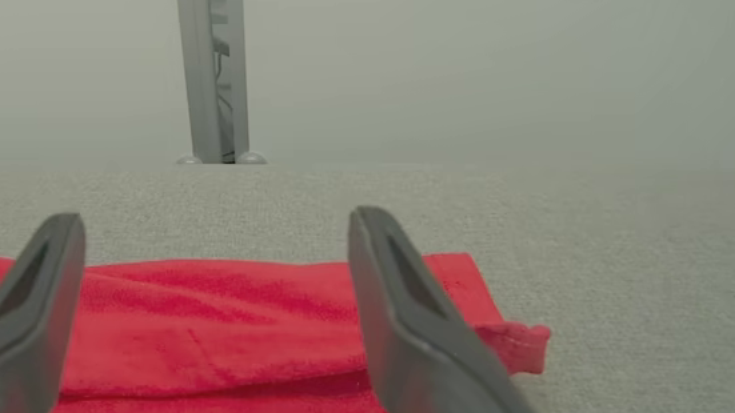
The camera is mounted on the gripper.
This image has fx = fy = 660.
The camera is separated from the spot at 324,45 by 0.704 m.
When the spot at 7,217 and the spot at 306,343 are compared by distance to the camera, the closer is the spot at 306,343.
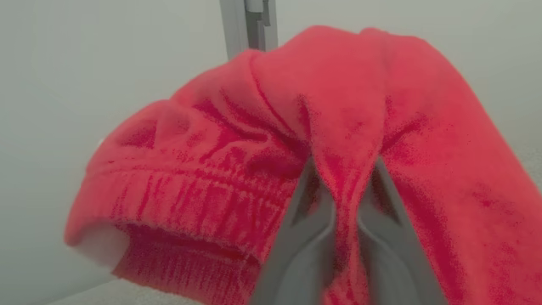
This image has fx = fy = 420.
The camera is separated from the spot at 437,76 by 0.120 m.
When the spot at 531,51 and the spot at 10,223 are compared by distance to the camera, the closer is the spot at 10,223.
